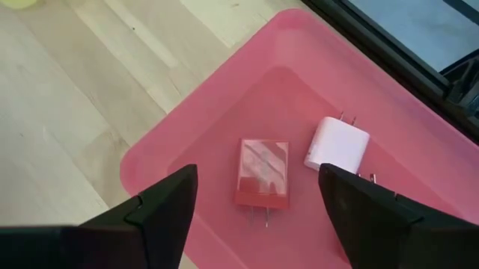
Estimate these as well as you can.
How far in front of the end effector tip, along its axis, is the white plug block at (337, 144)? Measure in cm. The white plug block at (337, 144): 9.1 cm.
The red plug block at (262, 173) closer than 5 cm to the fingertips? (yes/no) No.
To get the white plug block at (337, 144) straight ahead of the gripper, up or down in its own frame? Move down.
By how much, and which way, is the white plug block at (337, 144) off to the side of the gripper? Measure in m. Should be 0.072 m to the right.
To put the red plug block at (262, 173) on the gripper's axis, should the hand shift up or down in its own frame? It's down.
